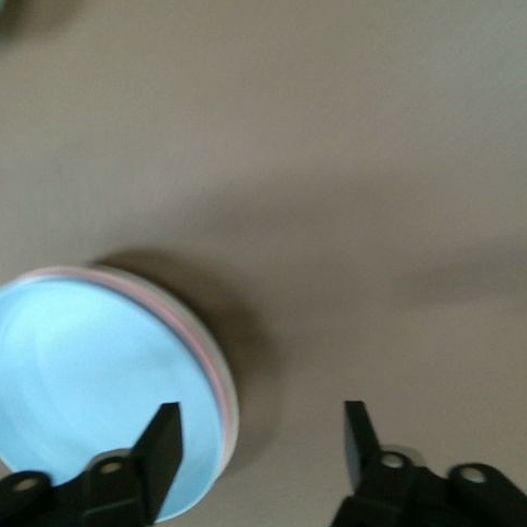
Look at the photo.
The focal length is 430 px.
> gap between jaw tips and the blue plate @ (78, 383)?
A. 0.143 metres B. 0.203 metres
B
